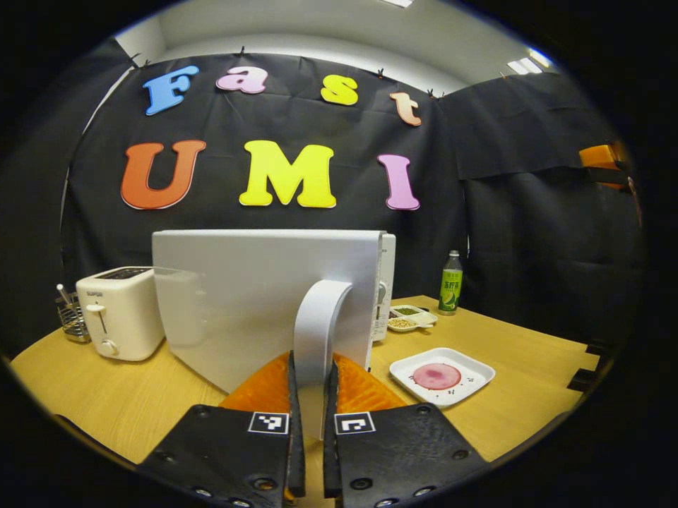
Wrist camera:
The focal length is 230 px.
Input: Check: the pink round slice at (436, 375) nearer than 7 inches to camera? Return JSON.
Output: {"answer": false}
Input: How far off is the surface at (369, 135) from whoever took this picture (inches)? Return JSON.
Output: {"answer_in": 33.2}
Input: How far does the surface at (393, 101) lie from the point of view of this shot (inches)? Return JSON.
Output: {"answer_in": 35.1}
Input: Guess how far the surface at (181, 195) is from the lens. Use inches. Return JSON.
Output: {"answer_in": 23.1}
